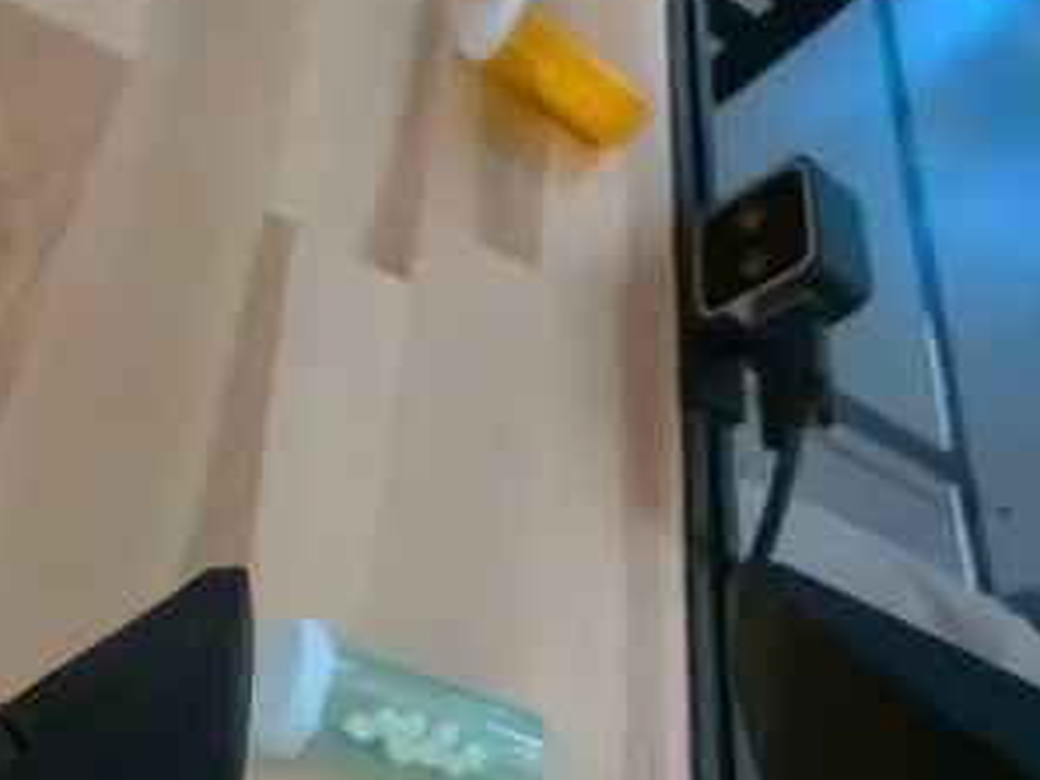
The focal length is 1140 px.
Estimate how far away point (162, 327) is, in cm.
26.1
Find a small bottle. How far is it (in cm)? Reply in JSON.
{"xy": [348, 708], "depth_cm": 22.1}
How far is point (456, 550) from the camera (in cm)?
28.0
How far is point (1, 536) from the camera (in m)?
0.219
